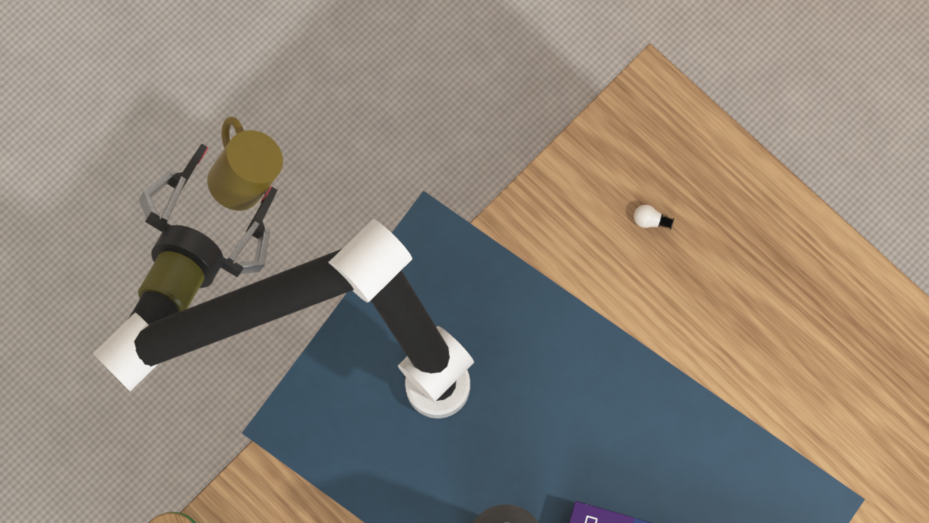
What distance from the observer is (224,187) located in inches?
101.46

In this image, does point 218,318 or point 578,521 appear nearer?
point 218,318

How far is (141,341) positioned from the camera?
240.8cm

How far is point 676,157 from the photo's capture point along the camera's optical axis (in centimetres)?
276.3

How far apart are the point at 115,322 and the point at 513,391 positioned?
915 mm

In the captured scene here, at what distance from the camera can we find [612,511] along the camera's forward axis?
8.729 feet

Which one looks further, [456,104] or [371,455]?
[456,104]

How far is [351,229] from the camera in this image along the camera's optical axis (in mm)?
3411

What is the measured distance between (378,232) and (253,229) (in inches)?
12.14

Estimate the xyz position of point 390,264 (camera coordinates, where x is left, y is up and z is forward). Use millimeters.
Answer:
(78, -3, 2288)

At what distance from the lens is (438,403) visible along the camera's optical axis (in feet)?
8.714

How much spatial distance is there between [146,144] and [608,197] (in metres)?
0.981

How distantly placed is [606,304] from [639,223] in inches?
4.33

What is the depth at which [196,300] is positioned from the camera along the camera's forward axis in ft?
11.111

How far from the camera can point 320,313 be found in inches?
133.12

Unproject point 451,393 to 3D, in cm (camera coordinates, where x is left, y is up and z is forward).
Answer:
(1.6, -16.1, 265.0)

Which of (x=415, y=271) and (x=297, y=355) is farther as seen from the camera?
(x=297, y=355)

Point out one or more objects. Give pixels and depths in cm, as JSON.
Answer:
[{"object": "mug", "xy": [244, 167], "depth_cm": 255.1}]
